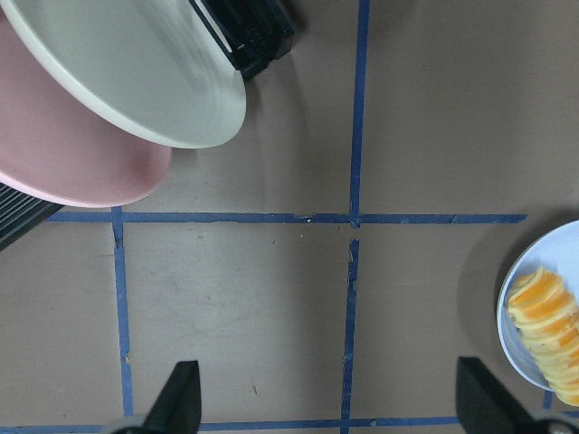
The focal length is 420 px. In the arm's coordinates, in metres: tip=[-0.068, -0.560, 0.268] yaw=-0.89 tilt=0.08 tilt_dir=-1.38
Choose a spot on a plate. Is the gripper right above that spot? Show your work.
Plate: at (141, 62)
Where the gripper would land: (286, 234)
Offset right in the image ≈ -0.107 m
Offset up in the image ≈ 0.151 m
Image right, in the arm's axes = (cos(yaw), sin(yaw)) = (cos(-0.89), sin(-0.89)) = (0.629, -0.777)
Image up, in the arm's axes = (-sin(yaw), cos(yaw)) = (0.777, 0.629)
Move = offset right × image right + offset up × image up = -0.107 × (0.629, -0.777) + 0.151 × (0.777, 0.629) = (0.050, 0.178) m
New position = tip + move = (-0.068, -0.560) + (0.050, 0.178) = (-0.018, -0.382) m
Distance to move = √(0.050² + 0.178²) = 0.185 m
Lined up (within 0.02 m)? 0.185 ≥ 0.02, so no
